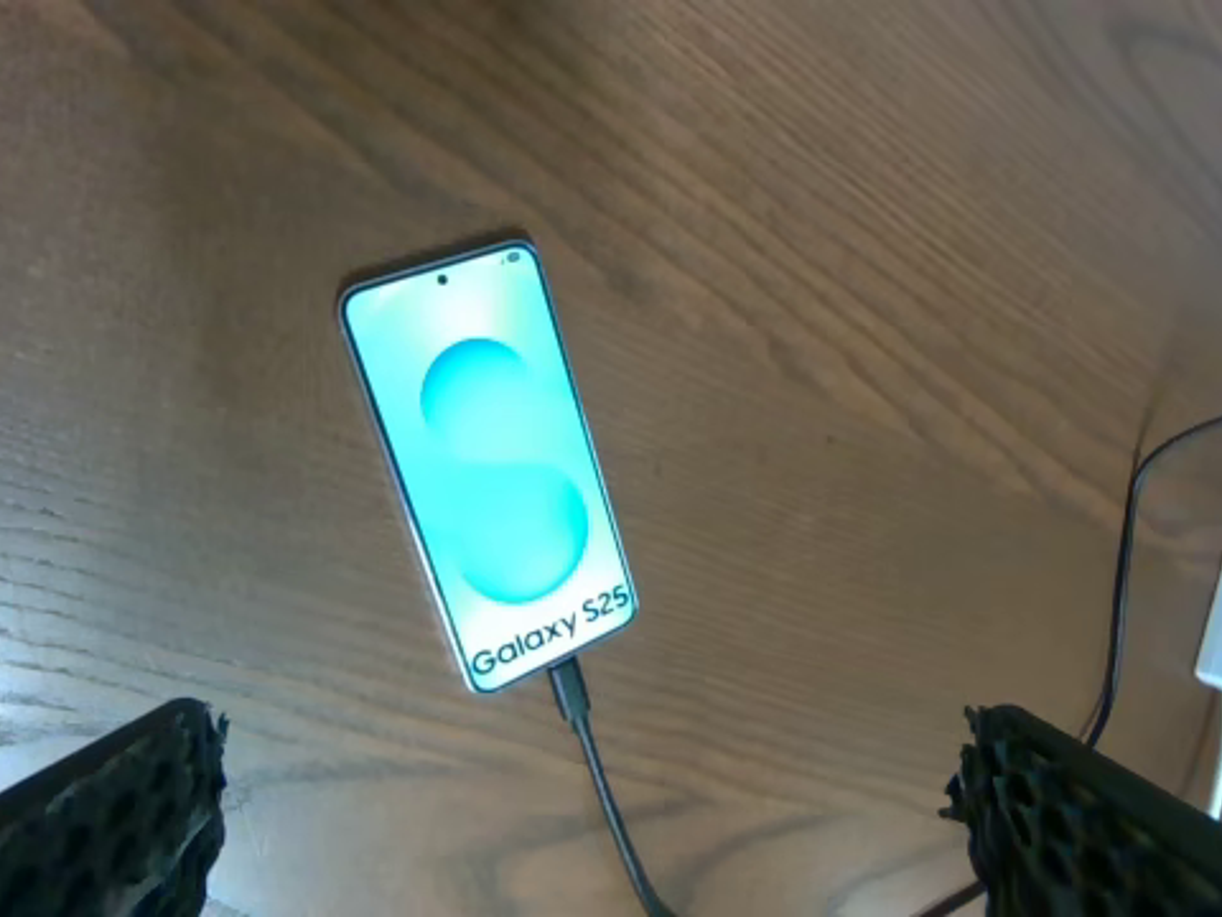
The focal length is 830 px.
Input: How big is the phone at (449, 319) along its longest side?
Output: Approximately 144 millimeters.
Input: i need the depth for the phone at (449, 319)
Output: Approximately 267 millimeters.
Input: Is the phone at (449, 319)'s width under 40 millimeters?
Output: No.
